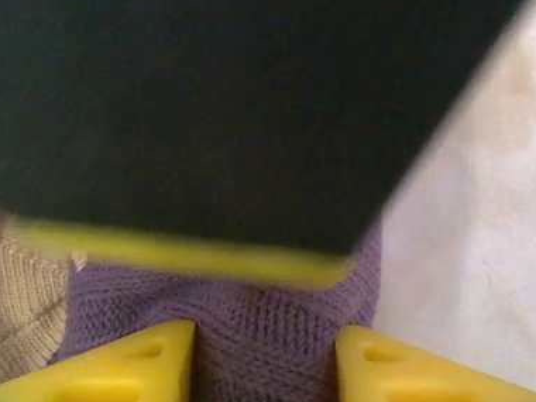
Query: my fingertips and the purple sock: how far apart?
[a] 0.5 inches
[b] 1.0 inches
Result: [a] 0.5 inches
